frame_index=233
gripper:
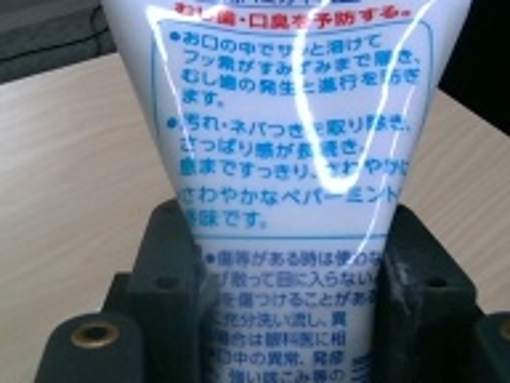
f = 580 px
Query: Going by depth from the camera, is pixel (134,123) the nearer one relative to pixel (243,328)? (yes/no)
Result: No
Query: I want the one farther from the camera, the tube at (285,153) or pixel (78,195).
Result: Pixel (78,195)
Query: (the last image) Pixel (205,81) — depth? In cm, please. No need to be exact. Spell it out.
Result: Nine centimetres
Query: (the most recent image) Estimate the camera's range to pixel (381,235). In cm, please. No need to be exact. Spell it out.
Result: Nine centimetres
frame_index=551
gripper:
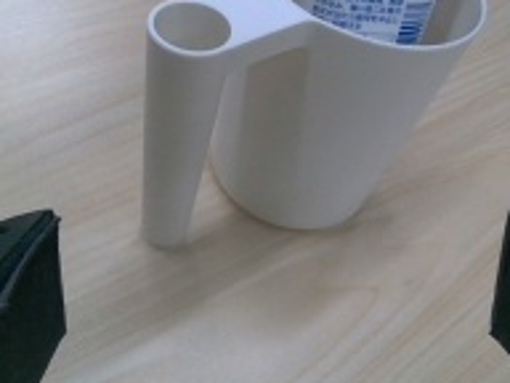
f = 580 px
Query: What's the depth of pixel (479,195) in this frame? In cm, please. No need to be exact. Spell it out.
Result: Twenty-seven centimetres
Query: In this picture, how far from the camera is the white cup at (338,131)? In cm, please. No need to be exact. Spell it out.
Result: Eighteen centimetres
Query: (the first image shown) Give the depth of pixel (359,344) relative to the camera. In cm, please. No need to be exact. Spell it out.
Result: Nine centimetres
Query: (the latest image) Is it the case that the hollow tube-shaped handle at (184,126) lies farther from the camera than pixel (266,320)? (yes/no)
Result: No
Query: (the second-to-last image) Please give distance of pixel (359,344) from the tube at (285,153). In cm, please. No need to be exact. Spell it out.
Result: Three centimetres
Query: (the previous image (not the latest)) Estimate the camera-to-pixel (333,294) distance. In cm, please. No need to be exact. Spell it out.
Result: Nine centimetres
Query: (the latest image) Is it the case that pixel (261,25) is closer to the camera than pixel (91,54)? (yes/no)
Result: Yes
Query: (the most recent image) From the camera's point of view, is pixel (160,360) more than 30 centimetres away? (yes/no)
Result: No
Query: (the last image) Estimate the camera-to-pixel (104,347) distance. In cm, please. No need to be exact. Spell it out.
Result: Nineteen centimetres
